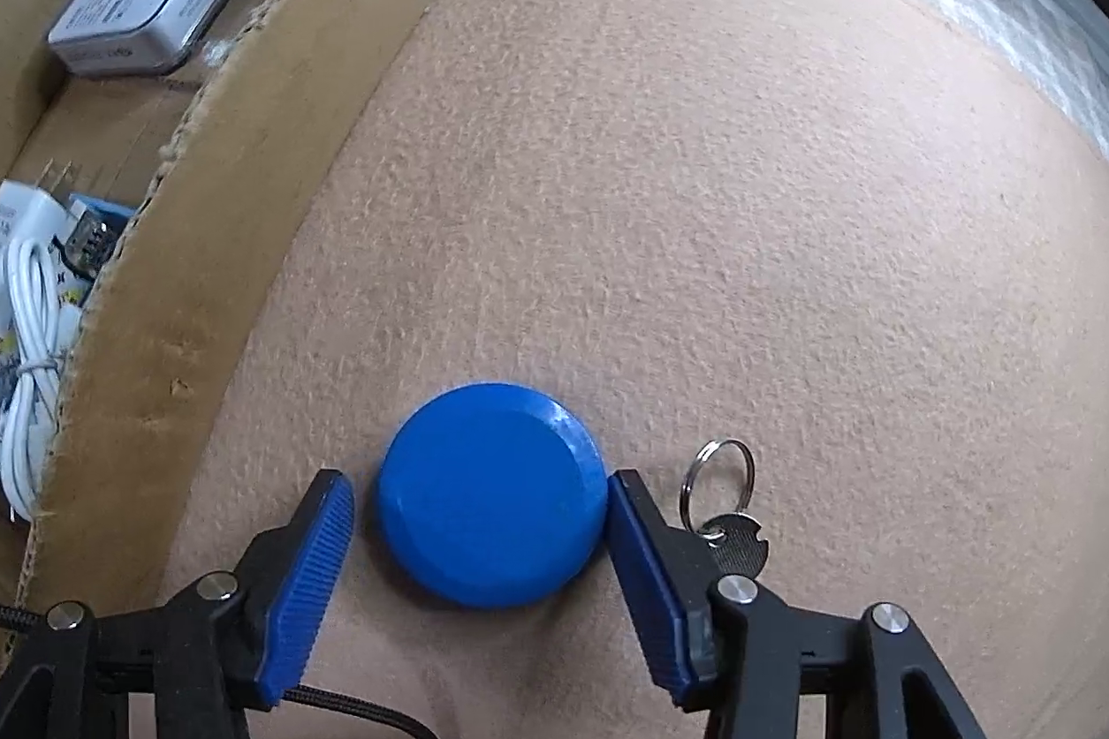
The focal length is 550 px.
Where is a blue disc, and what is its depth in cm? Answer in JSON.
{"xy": [493, 506], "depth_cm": 11.0}
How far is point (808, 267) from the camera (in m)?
0.130
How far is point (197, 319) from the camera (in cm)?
10.4
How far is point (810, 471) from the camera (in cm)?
11.9
